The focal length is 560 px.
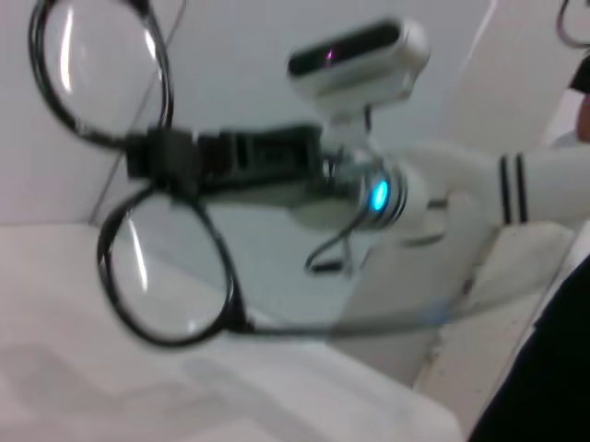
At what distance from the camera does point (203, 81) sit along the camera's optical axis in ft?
2.616

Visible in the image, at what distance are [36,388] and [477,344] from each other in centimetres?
154.0

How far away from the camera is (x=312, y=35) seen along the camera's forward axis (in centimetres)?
76.8

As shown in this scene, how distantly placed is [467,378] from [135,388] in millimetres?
1473

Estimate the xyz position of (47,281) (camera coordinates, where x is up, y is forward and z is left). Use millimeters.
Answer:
(-59, 582, 248)

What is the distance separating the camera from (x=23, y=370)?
408mm

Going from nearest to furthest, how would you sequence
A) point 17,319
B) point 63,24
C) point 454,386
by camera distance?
point 17,319 < point 63,24 < point 454,386

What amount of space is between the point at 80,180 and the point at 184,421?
44.4 centimetres

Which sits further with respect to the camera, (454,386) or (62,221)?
(454,386)

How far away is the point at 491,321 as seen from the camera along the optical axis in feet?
5.600

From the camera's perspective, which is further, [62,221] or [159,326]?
[62,221]

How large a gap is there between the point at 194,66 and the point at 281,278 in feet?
1.066

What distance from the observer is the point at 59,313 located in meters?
0.523

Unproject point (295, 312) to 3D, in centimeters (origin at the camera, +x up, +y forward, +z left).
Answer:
(-12.7, 79.9, -1.0)

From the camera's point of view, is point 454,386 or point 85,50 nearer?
point 85,50

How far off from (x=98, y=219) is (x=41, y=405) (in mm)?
485

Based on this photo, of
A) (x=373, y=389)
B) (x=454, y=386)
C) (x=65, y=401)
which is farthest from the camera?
(x=454, y=386)

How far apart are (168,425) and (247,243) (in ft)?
1.296

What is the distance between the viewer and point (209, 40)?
2.603ft

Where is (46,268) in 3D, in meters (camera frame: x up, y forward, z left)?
(-0.049, 0.615, 0.263)

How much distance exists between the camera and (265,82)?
78.2cm

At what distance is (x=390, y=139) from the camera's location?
2.490 ft

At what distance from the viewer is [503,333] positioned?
170.2 centimetres
